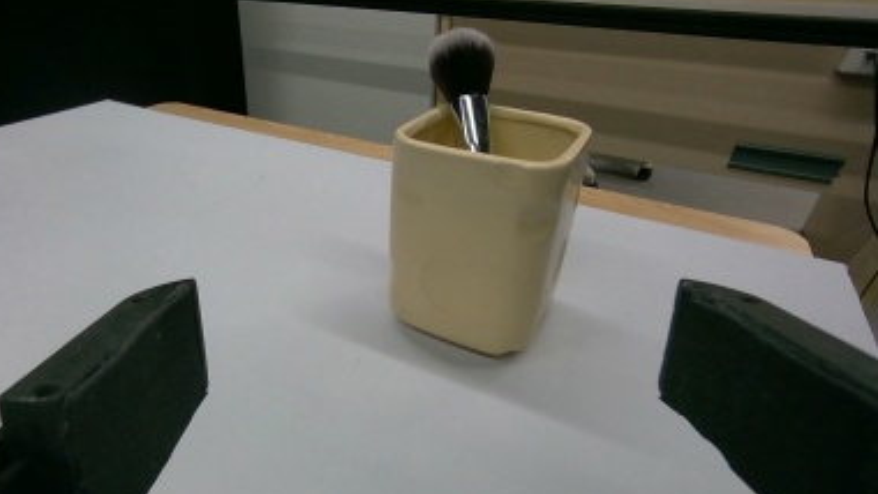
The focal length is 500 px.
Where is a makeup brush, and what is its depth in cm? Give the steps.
Location: (460, 49)
Edge pixels: (462, 28), (462, 132)
Apparent span = 132 - 28 = 104 px
Real span: about 5.2 cm
Depth = focal length * real span / apparent span = 500 * 5.2 / 104 = 25.0 cm
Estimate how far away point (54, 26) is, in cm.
116.6
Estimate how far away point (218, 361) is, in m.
0.257
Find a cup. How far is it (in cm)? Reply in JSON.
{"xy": [481, 204], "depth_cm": 21.4}
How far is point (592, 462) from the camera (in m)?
0.209
